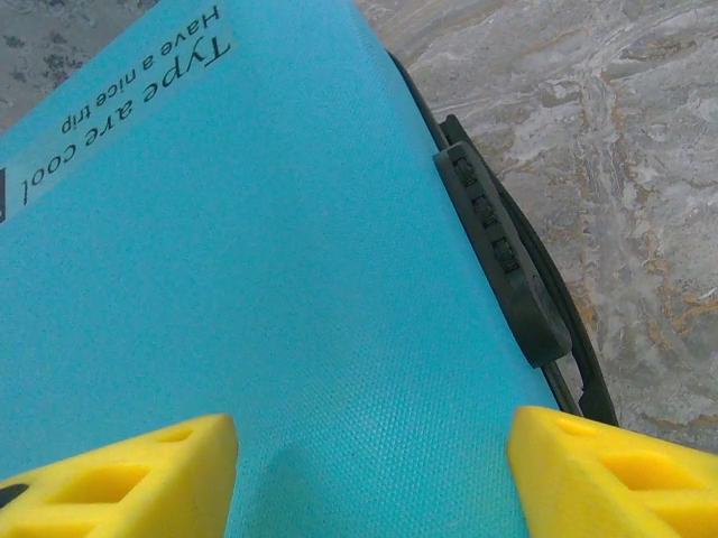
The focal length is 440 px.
Quick question: if the gripper goes left, does it move toward the black side handle near x=499, y=258? Answer yes or no.

no

In this image, would the black side handle near x=499, y=258 be right or left of the bare shell near x=281, y=281?

right

Would a 0.02 m advance of the gripper push its fingertips past the spot where they're even with the bare shell near x=281, y=281? Answer yes or no.

no

